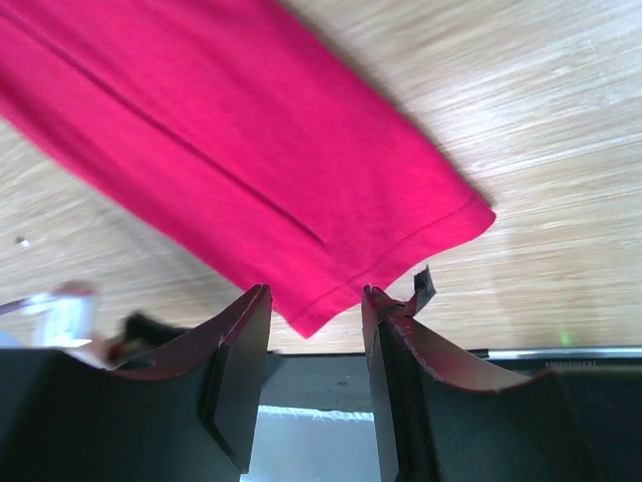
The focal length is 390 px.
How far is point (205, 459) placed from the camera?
7.5 centimetres

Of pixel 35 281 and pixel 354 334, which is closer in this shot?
pixel 354 334

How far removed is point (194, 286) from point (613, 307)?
353 millimetres

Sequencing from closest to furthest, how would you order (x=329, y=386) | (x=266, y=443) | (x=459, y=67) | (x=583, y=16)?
(x=583, y=16)
(x=459, y=67)
(x=329, y=386)
(x=266, y=443)

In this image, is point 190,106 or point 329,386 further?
point 329,386

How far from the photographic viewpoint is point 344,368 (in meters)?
0.412

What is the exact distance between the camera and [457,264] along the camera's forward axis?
0.899 ft

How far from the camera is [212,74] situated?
22.6 centimetres

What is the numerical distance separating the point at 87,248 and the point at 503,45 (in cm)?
41.6

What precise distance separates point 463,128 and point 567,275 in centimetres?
12.5

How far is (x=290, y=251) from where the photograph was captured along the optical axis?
0.311 m

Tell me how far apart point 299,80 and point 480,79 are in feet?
0.308

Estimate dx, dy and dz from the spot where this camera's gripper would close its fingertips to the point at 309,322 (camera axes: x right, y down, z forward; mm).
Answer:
(-9, 55, 201)

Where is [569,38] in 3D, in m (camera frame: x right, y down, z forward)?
(0.107, -0.088, 0.169)

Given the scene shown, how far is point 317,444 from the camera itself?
0.582 m

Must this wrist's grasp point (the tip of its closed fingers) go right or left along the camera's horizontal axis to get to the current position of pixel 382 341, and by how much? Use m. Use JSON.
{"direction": "right", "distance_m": 0.019}

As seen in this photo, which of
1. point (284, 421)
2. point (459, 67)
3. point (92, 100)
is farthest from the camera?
point (284, 421)

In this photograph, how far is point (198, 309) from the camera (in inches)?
16.84

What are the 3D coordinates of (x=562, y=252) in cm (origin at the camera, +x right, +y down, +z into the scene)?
(14.9, 0.7, 24.2)

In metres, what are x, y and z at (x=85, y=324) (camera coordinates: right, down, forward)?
(-0.169, 0.060, 0.278)

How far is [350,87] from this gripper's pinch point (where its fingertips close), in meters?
0.117

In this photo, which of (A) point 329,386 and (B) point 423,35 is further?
(A) point 329,386

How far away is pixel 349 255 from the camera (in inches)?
11.36

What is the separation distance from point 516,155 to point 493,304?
0.409 feet

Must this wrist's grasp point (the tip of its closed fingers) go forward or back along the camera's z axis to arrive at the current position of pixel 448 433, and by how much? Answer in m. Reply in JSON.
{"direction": "back", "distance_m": 0.092}

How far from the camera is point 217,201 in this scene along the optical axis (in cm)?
29.6

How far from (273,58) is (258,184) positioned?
3.48 inches
